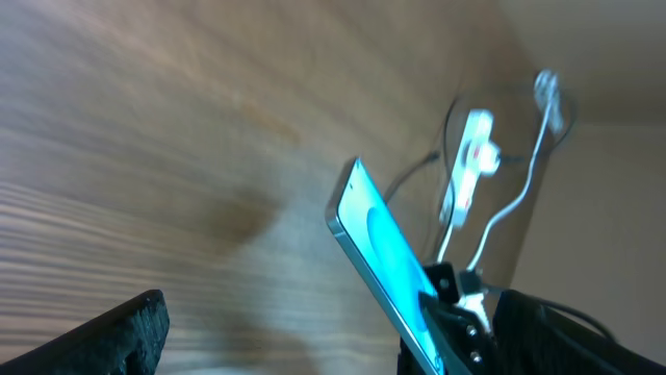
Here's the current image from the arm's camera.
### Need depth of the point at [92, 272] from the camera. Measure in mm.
It's roughly 274 millimetres from the lens.

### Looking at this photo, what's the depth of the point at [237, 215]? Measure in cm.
Its depth is about 34.9 centimetres.

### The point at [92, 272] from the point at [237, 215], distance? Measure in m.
Estimated: 0.131 metres.

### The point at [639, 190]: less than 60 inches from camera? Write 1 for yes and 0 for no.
1

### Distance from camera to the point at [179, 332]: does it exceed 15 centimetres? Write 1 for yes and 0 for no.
1

